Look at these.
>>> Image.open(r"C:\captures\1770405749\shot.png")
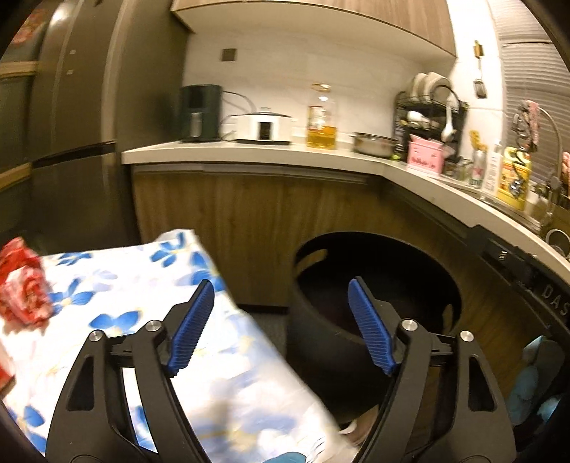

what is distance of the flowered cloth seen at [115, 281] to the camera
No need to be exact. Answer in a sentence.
From the viewpoint of this photo, the flowered cloth seen at [115, 281] is 27 cm away.
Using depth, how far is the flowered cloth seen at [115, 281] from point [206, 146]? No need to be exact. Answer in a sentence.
Going straight from the flowered cloth seen at [115, 281] to point [206, 146] covers 56 cm.
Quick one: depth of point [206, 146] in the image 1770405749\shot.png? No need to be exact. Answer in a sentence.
The camera is separated from point [206, 146] in the image 1770405749\shot.png by 69 cm.
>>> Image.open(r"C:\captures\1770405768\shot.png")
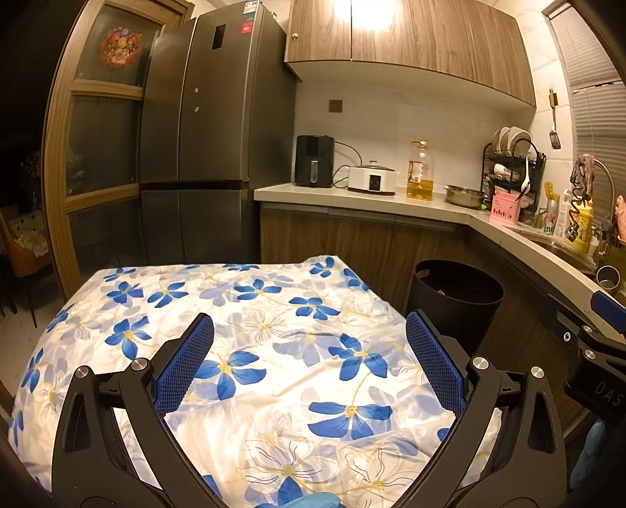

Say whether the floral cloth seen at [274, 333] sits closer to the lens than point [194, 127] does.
yes
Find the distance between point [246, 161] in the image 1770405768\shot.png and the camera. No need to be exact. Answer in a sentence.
The scene depth at point [246, 161] in the image 1770405768\shot.png is 96 cm.
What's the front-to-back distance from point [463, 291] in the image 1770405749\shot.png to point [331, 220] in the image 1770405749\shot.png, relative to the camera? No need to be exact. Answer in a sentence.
The depth gap between point [463, 291] in the image 1770405749\shot.png and the farther point [331, 220] in the image 1770405749\shot.png is 49 cm.
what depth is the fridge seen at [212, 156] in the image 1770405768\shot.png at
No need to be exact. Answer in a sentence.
The camera is separated from the fridge seen at [212, 156] in the image 1770405768\shot.png by 93 cm.
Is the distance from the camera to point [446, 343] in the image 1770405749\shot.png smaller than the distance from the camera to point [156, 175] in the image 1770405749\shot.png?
yes
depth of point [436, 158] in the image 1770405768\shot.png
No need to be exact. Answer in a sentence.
From the lens, point [436, 158] in the image 1770405768\shot.png is about 133 cm away.
